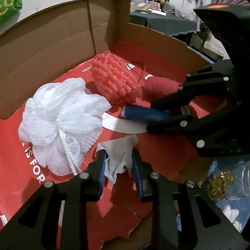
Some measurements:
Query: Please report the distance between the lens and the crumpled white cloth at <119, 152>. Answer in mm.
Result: Its depth is about 116 mm.
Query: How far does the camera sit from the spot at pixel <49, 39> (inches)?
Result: Maybe 4.9 in.
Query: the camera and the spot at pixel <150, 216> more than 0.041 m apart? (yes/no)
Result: Yes
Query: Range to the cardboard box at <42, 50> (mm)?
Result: It's about 130 mm away.
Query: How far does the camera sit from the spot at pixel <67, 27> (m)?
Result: Roughly 0.129 m.
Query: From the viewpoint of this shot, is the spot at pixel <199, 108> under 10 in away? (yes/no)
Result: Yes
